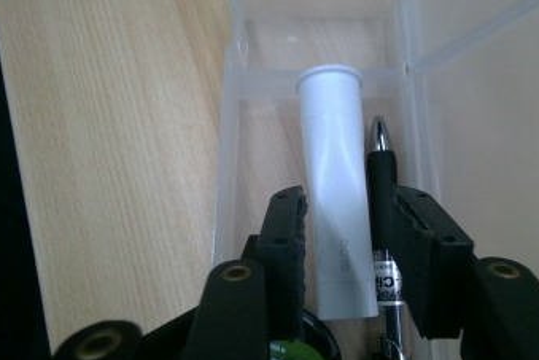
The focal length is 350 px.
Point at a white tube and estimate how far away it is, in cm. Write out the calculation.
Position in the image: (328, 86)
Edges: (327, 65), (345, 318)
Size in the image = sqrt((345 - 327)^2 + (318 - 65)^2) = 254 px
Real size ≈ 8.5 cm
Depth = focal length * real size / size in the image = 350 * 8.5 / 254 = 11.7 cm
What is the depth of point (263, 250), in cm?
7.5
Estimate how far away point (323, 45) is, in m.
0.16
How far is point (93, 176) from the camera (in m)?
0.14
